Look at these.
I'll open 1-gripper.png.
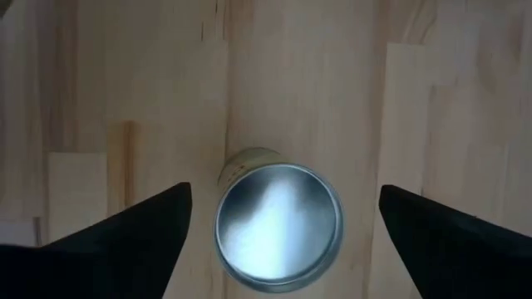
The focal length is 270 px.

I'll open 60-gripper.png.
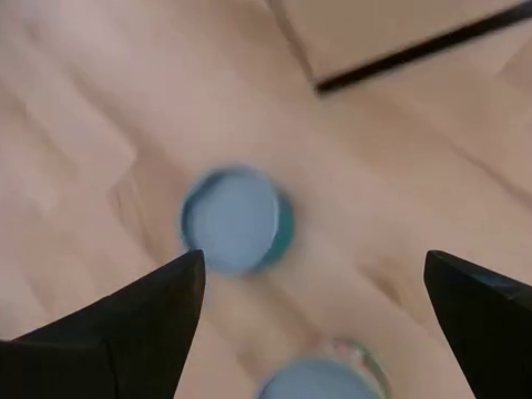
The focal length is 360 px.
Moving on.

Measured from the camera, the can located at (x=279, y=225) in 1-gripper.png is 5.1 in away.
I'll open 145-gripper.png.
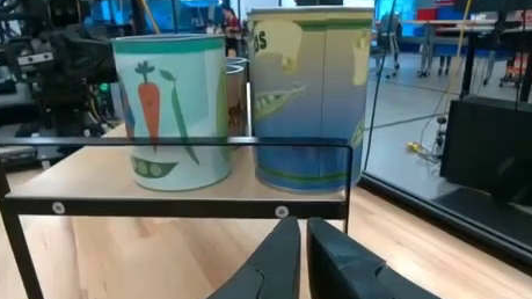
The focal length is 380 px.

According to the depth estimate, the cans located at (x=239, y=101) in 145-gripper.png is 9.6 in from the camera.
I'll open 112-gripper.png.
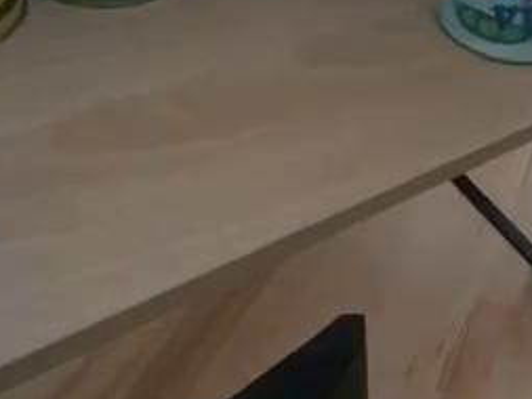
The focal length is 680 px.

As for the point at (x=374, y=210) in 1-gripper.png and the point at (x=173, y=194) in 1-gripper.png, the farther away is the point at (x=374, y=210) in 1-gripper.png.
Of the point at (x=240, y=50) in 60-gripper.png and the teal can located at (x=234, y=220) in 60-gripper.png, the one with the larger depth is the point at (x=240, y=50) in 60-gripper.png.
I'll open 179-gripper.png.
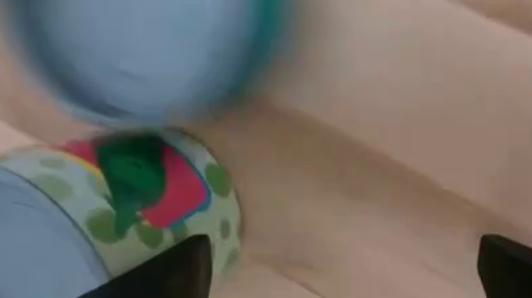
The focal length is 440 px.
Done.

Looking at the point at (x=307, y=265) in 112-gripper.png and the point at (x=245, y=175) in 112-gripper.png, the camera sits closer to the point at (x=245, y=175) in 112-gripper.png.
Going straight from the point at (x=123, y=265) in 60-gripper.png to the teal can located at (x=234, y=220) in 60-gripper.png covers 4.2 in.
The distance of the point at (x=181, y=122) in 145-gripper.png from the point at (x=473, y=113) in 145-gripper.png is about 96.7 in.
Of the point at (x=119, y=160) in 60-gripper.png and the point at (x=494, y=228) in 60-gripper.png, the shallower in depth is the point at (x=494, y=228) in 60-gripper.png.
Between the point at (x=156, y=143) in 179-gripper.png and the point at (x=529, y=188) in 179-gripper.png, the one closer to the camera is the point at (x=529, y=188) in 179-gripper.png.
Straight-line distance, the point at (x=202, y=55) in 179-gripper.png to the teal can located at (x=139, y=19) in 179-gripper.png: 0.7 in.
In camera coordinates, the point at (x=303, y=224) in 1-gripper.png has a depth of 5.2 in.
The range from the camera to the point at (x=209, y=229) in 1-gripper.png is 8.8 in.
